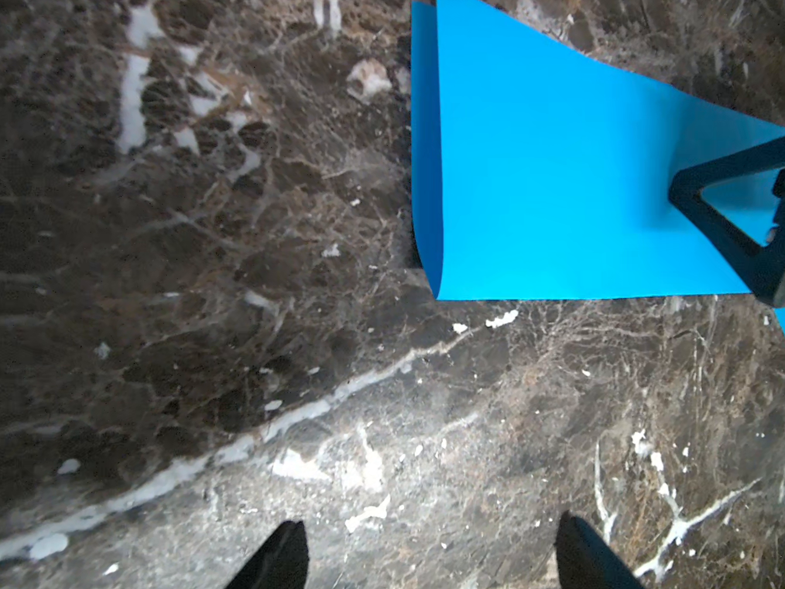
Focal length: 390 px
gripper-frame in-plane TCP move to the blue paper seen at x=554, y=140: Right 5.8 cm, up 7.3 cm
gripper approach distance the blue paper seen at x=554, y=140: 13.0 cm
